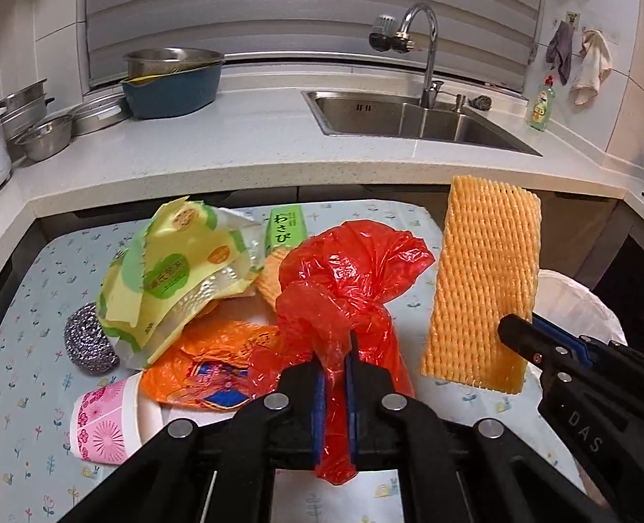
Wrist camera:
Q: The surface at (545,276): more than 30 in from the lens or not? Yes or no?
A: no
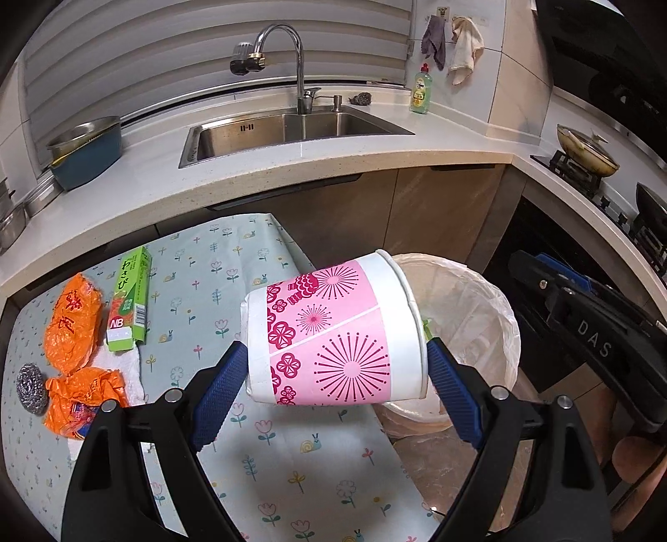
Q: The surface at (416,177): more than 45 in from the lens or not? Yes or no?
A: no
